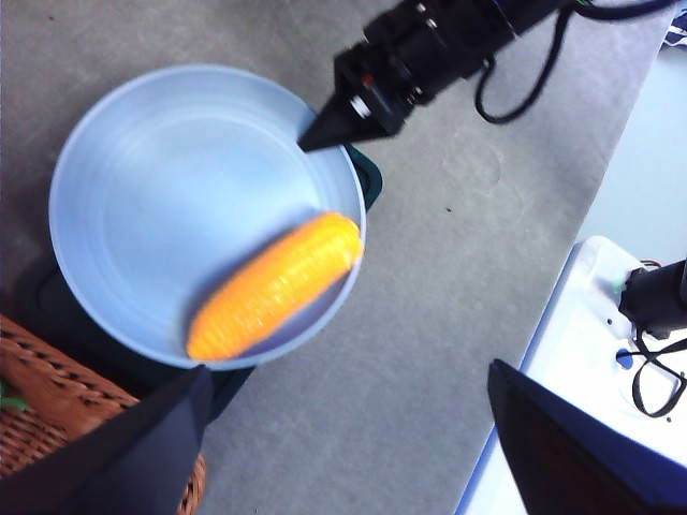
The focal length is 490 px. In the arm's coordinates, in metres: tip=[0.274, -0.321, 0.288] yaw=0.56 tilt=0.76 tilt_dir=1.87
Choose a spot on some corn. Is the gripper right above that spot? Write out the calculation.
Corn: at (280, 281)
Going straight down, the gripper lands at: (268, 424)
Offset right in the image ≈ -0.003 m
Offset up in the image ≈ 0.090 m
Image right, in the arm's axes = (cos(yaw), sin(yaw)) = (cos(0.56), sin(0.56)) = (0.847, 0.531)
Image up, in the arm's axes = (-sin(yaw), cos(yaw)) = (-0.531, 0.847)
Move = offset right × image right + offset up × image up = -0.003 × (0.847, 0.531) + 0.090 × (-0.531, 0.847) = (-0.050, 0.075) m
New position = tip + move = (0.274, -0.321) + (-0.050, 0.075) = (0.224, -0.246) m
Length of the move = √((-0.050)² + 0.075²) = 0.090 m
Lined up (within 0.02 m)? 0.090 ≥ 0.02, so no
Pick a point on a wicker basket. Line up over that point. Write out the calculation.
Wicker basket: at (68, 397)
Going straight down, the gripper lands at: (268, 424)
Offset right in the image ≈ -0.122 m
Offset up in the image ≈ 0.012 m
Image right, in the arm's axes = (cos(yaw), sin(yaw)) = (cos(0.56), sin(0.56)) = (0.847, 0.531)
Image up, in the arm's axes = (-sin(yaw), cos(yaw)) = (-0.531, 0.847)
Move = offset right × image right + offset up × image up = -0.122 × (0.847, 0.531) + 0.012 × (-0.531, 0.847) = (-0.110, -0.055) m
New position = tip + move = (0.274, -0.321) + (-0.110, -0.055) = (0.164, -0.376) m
Length of the move = √((-0.110)² + (-0.055)²) = 0.123 m
Lined up before the move (within 0.02 m)? 0.123 ≥ 0.02, so no
